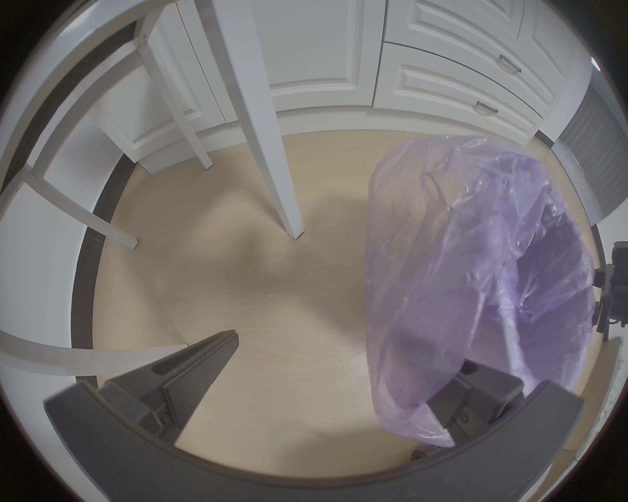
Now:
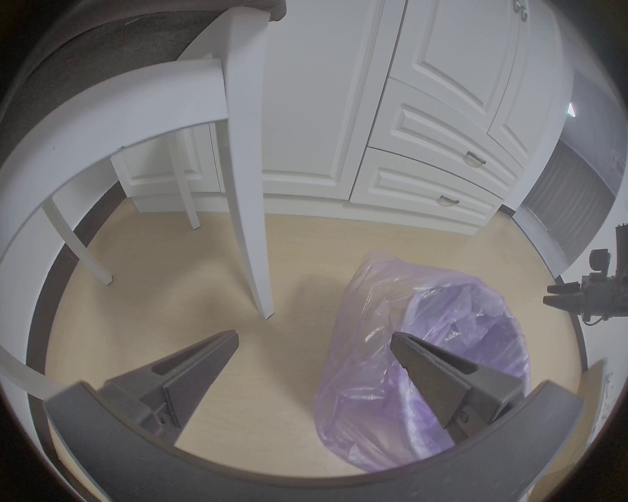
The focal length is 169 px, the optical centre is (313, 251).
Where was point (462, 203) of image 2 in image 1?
[501, 114]
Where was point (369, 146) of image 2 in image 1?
[386, 41]
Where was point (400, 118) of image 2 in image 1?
[416, 11]
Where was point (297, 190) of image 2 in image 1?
[311, 101]
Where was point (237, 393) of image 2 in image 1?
[274, 321]
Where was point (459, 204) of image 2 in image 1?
[497, 115]
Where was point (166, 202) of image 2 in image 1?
[174, 153]
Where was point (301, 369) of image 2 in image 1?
[339, 288]
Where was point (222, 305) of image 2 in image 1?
[248, 233]
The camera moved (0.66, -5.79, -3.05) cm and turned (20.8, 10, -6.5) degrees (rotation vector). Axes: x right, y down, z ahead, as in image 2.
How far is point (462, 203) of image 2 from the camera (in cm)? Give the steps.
Same point in image 1: (501, 114)
Lens distortion: too large to triangulate
Depth by eye ~ 54.0 cm
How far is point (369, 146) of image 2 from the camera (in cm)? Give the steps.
Same point in image 1: (386, 41)
Lens distortion: too large to triangulate
Depth by eye ~ 39.2 cm
